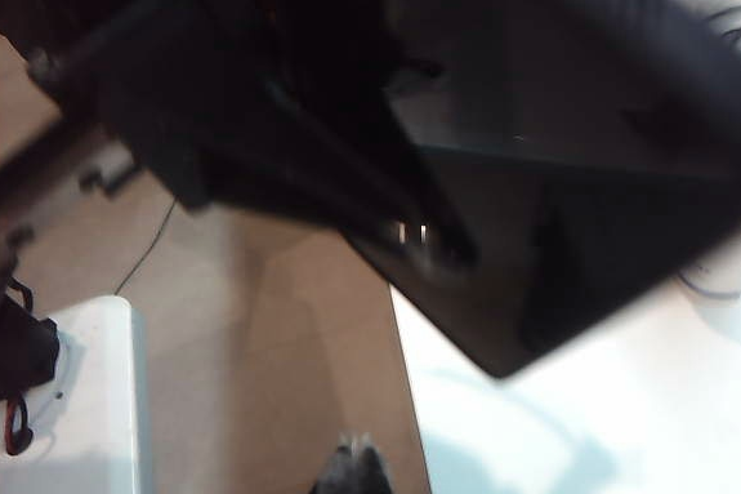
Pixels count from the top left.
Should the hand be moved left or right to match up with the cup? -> right
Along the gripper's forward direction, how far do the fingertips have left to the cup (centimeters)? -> approx. 22.8 cm
